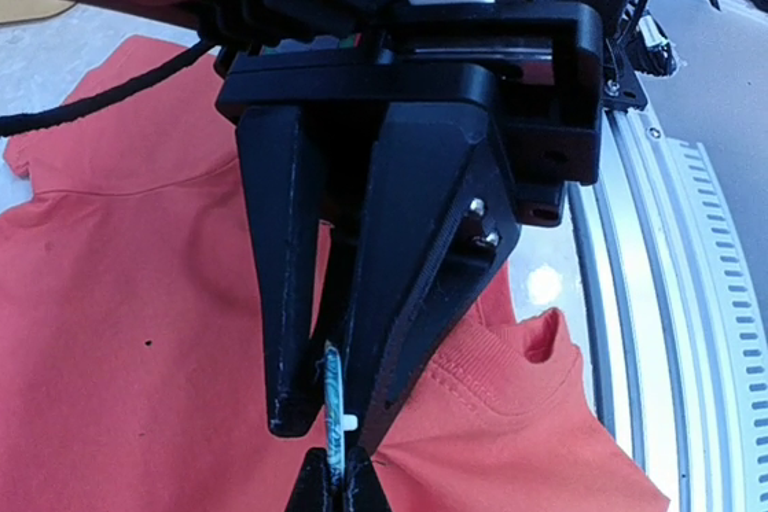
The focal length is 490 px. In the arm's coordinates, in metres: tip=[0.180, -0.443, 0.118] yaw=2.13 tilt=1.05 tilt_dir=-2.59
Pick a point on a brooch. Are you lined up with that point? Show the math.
Brooch: at (331, 397)
Going straight down, the gripper lands at: (337, 490)
Gap right in the picture ~ 0.000 m
Gap up in the picture ~ 0.013 m
Picture right, in the arm's axes = (cos(yaw), sin(yaw)) = (cos(2.13), sin(2.13)) = (-0.531, 0.848)
Picture up, in the arm's axes = (-sin(yaw), cos(yaw)) = (-0.848, -0.531)
Move = gap right * picture right + gap up * picture up = 0.000 * (-0.531, 0.848) + 0.013 * (-0.848, -0.531) = (-0.011, -0.007) m
New position = tip + move = (0.180, -0.443) + (-0.011, -0.007) = (0.169, -0.450) m
Length of the move = sqrt((-0.011)**2 + (-0.007)**2) = 0.013 m
Lined up (within 0.02 m)? 0.013 < 0.02, so yes
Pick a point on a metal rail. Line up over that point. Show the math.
Metal rail: at (658, 350)
Going straight down, the gripper lands at: (337, 490)
Gap right in the picture ~ 0.175 m
Gap up in the picture ~ 0.050 m
Picture right, in the arm's axes = (cos(yaw), sin(yaw)) = (cos(2.13), sin(2.13)) = (-0.531, 0.848)
Picture up, in the arm's axes = (-sin(yaw), cos(yaw)) = (-0.848, -0.531)
Move = gap right * picture right + gap up * picture up = 0.175 * (-0.531, 0.848) + 0.050 * (-0.848, -0.531) = (-0.135, 0.122) m
New position = tip + move = (0.180, -0.443) + (-0.135, 0.122) = (0.045, -0.321) m
Length of the move = sqrt((-0.135)**2 + 0.122**2) = 0.182 m
Lined up before the move (within 0.02 m)? 0.182 >= 0.02, so no
